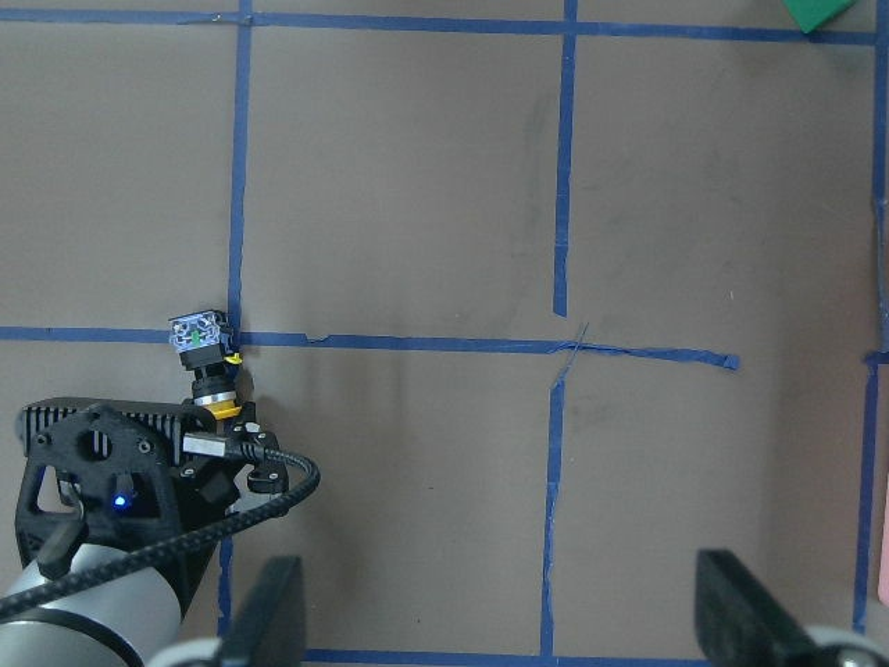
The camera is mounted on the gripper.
Relative to my fingers, the button near (206,357) is on my left.
The gripper's remaining advance to be level with the button near (206,357) is 29.3 cm.
As shown by the wrist cam, the gripper reaches the button near (206,357) in aim by moving up.
